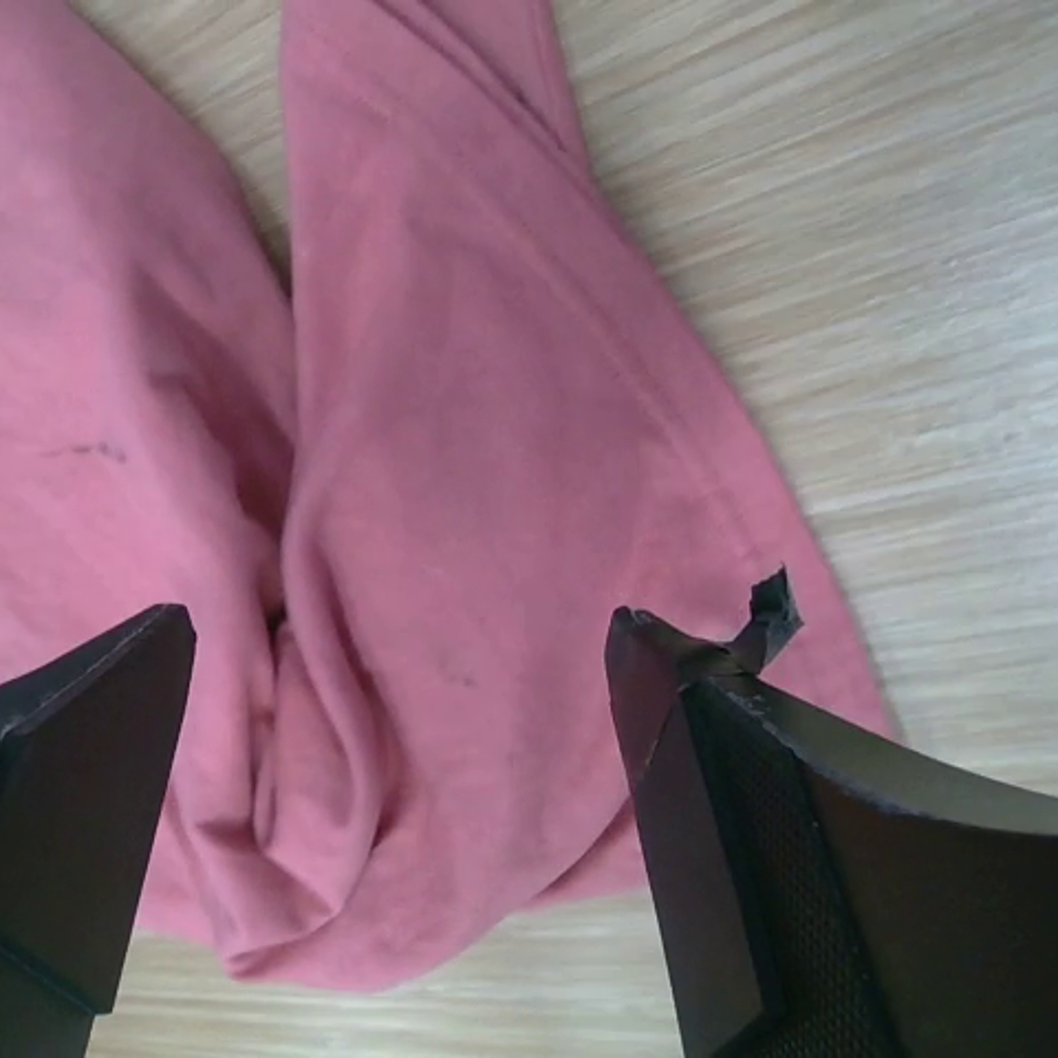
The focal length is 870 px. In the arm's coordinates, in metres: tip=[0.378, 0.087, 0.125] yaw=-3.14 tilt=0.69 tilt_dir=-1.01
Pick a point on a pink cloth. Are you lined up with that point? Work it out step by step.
Pink cloth: pixel (23, 402)
Going straight down, the gripper lands at: (527, 512)
Offset right in the image ≈ -0.165 m
Offset up in the image ≈ 0.017 m
Image right, in the arm's axes = (cos(yaw), sin(yaw)) = (cos(-3.14), sin(-3.14)) = (-1.000, -0.002)
Image up, in the arm's axes = (-sin(yaw), cos(yaw)) = (0.002, -1.000)
Move = offset right · image right + offset up · image up = -0.165 · (-1.000, -0.002) + 0.017 · (0.002, -1.000) = (0.165, -0.017) m
New position = tip + move = (0.378, 0.087) + (0.165, -0.017) = (0.543, 0.070) m
Length of the move = √(0.165² + (-0.017)²) = 0.166 m
Lined up (within 0.02 m)? 0.166 ≥ 0.02, so no
